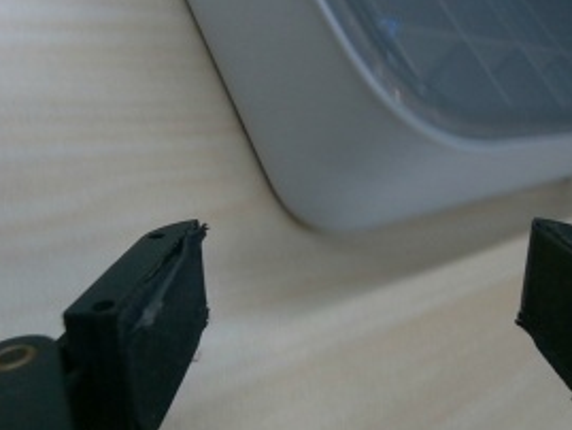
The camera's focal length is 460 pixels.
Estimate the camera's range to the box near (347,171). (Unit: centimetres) It's roughly 16.7 cm from the lens.
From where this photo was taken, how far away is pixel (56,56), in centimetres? It's 18.7 cm away.
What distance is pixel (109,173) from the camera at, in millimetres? Depth: 173 mm.
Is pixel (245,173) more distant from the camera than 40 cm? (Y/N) N
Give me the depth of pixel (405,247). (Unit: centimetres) Around 22.4 cm.
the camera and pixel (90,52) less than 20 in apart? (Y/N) Y
